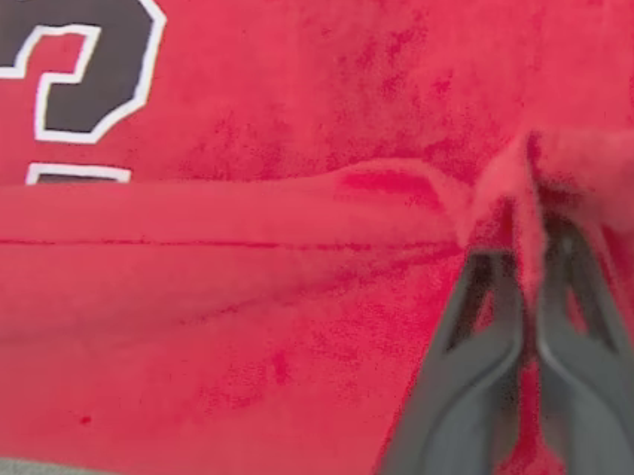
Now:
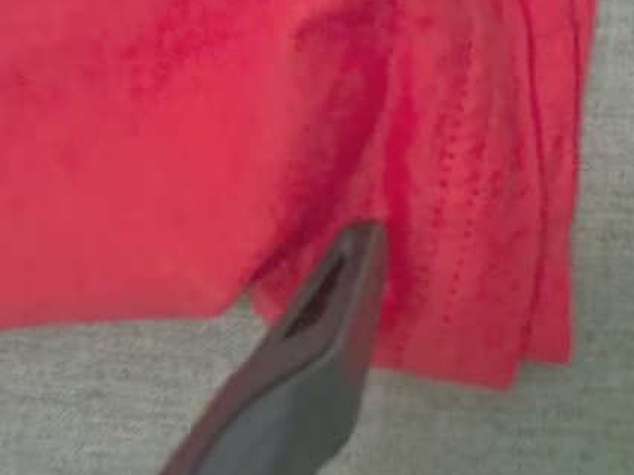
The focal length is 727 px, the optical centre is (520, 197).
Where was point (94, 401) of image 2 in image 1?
out of view
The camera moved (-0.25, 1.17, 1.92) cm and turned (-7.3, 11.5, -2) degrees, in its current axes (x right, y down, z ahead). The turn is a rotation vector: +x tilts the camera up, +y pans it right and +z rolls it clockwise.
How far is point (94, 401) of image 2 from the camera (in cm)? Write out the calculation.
Match in image 1: out of view, so can't triangulate
Depth by eye ≈ 12.2 cm
